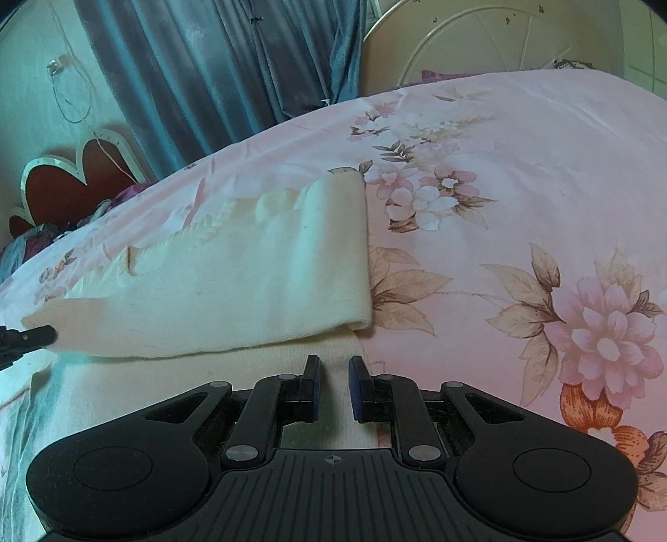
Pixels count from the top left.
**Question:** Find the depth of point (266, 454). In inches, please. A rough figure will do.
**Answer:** 2 in

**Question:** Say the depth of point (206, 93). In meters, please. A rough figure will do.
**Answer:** 1.18 m

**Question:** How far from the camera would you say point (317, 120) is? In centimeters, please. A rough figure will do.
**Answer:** 41 cm

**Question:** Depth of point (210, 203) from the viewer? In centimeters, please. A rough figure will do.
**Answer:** 34 cm

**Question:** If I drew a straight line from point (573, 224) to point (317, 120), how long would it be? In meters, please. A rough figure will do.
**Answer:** 0.37 m

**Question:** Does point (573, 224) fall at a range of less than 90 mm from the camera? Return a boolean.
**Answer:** false

